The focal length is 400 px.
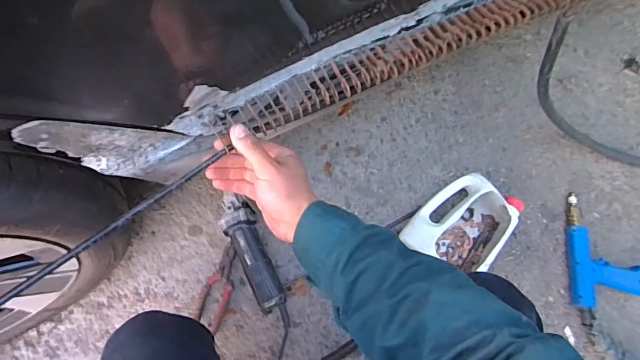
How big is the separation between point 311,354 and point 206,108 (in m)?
0.571

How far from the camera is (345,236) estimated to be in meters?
0.409

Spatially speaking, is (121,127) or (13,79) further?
(121,127)

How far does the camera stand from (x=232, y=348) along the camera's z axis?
827 mm

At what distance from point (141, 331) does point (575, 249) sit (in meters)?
0.855

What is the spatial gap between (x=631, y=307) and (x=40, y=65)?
3.536 ft

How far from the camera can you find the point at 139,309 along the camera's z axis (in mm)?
850

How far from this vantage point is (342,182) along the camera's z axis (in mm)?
935

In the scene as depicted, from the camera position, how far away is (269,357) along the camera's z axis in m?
0.812

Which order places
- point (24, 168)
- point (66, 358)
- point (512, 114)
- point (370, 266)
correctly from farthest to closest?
1. point (512, 114)
2. point (66, 358)
3. point (24, 168)
4. point (370, 266)

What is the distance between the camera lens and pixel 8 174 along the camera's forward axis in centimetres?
43.8

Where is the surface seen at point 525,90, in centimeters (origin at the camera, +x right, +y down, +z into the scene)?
(51.9, -22.5, 100.5)

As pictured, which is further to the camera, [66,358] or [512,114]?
[512,114]

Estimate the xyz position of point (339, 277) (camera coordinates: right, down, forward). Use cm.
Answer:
(2.0, 9.7, 40.2)

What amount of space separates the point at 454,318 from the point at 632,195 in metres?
0.851

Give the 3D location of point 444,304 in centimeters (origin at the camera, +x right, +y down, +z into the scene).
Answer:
(11.1, 11.0, 35.5)

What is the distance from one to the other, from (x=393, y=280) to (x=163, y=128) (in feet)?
0.946

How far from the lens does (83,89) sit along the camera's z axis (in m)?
0.335

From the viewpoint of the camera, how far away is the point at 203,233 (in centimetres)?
89.5

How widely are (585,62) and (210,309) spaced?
1099mm

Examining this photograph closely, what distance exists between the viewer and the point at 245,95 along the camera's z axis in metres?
0.492

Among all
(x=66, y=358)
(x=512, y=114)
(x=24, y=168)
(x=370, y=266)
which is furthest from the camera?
(x=512, y=114)
